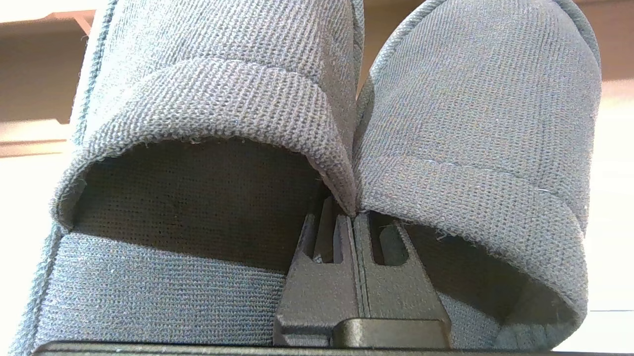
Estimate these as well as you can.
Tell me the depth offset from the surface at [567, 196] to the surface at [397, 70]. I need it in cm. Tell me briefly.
About 4.1 cm.
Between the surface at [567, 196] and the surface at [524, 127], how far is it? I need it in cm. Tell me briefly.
Just about 2.9 cm.
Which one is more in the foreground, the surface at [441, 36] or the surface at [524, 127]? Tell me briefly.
The surface at [524, 127], by the look of it.
